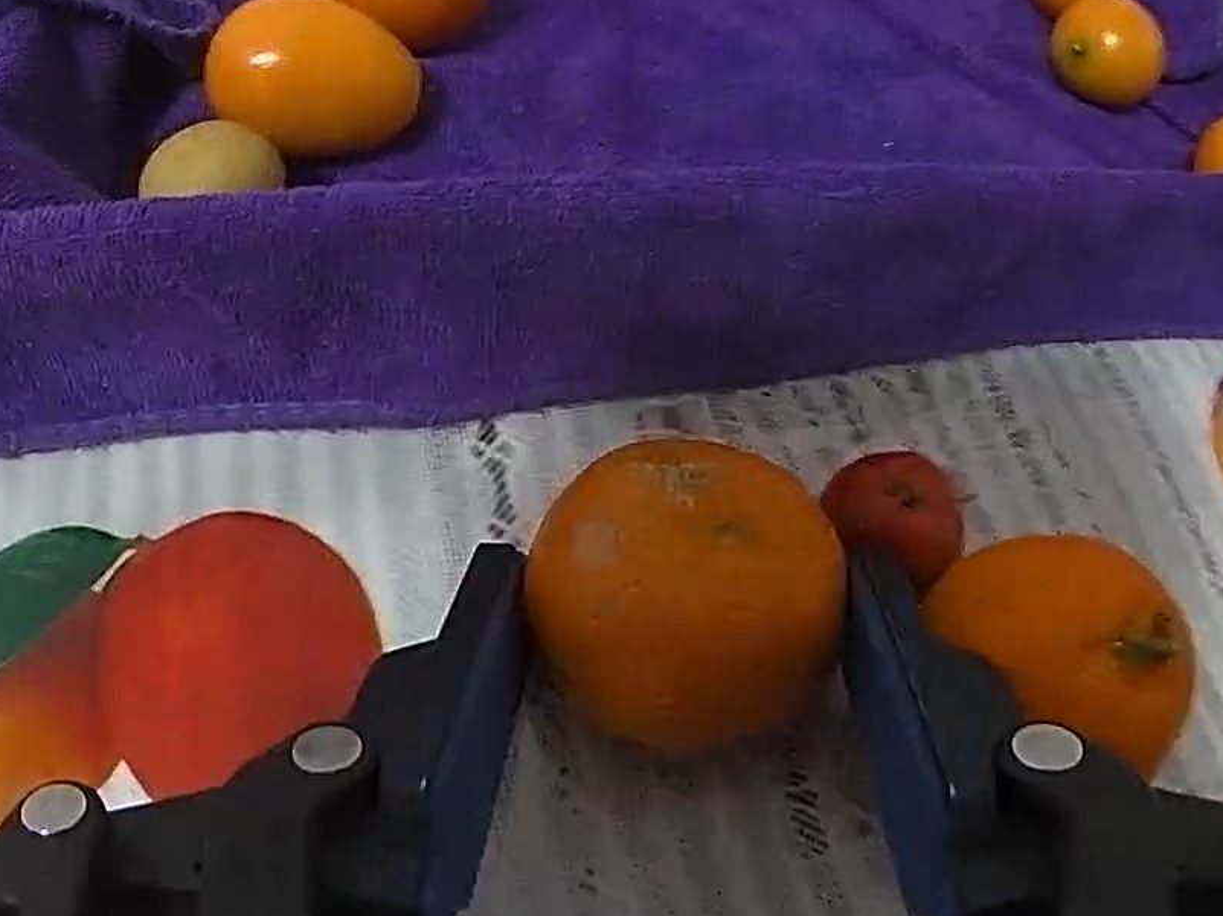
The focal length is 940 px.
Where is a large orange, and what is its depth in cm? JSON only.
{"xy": [682, 646], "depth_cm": 9.5}
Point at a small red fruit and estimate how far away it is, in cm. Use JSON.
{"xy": [892, 506], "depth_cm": 13.1}
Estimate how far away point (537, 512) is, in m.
0.139
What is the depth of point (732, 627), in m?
0.096
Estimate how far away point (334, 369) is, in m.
0.133
